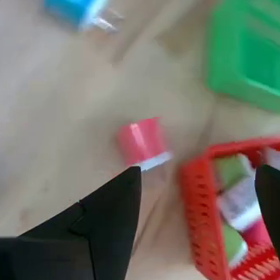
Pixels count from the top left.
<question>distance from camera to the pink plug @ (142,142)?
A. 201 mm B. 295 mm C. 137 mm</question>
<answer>A.</answer>
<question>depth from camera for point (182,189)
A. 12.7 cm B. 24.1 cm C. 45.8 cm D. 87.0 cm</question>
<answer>B.</answer>
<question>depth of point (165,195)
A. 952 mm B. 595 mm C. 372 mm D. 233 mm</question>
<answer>D.</answer>
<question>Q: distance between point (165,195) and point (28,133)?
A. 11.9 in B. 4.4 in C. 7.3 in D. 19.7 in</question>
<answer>B.</answer>
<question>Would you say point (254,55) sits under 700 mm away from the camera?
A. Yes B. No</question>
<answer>A.</answer>
